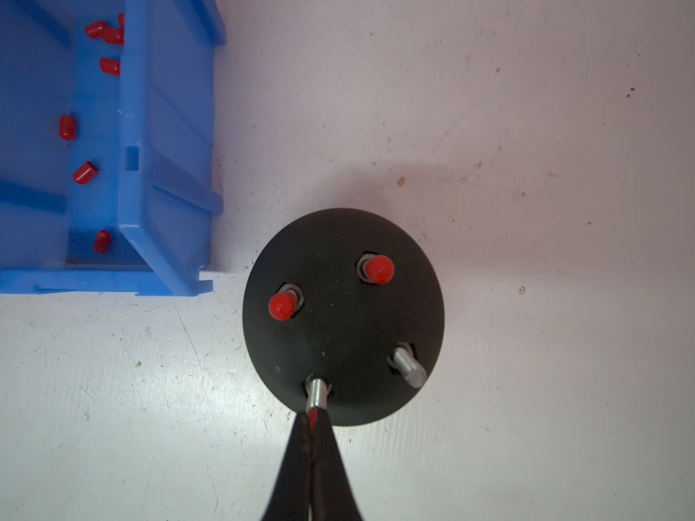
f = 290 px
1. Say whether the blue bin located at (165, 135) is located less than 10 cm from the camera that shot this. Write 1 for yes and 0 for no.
0
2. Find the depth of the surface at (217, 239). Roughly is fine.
24 cm
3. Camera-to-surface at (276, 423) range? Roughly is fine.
24 cm
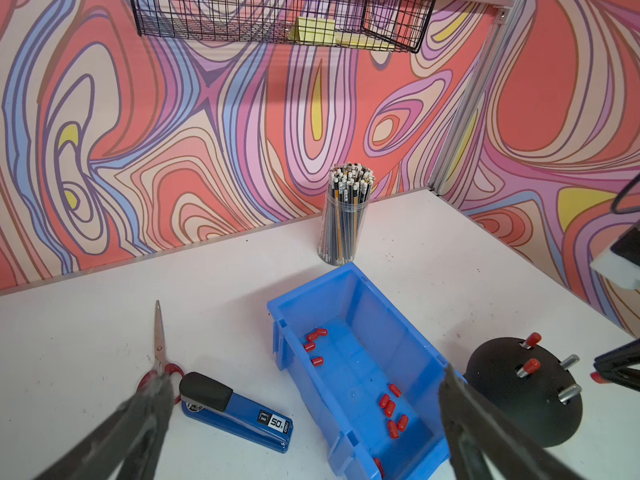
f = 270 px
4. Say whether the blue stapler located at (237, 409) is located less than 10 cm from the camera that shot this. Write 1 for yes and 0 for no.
0
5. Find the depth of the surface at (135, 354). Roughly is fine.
39 cm
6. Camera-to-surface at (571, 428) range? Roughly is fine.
32 cm
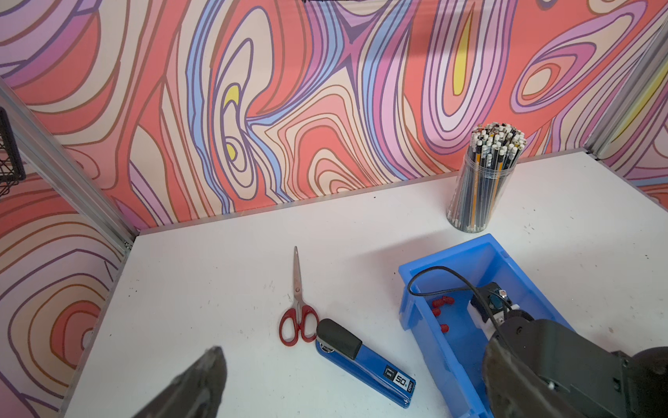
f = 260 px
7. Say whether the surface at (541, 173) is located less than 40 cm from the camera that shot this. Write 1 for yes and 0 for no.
0
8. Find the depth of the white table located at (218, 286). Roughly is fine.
49 cm
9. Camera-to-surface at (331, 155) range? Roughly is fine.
59 cm
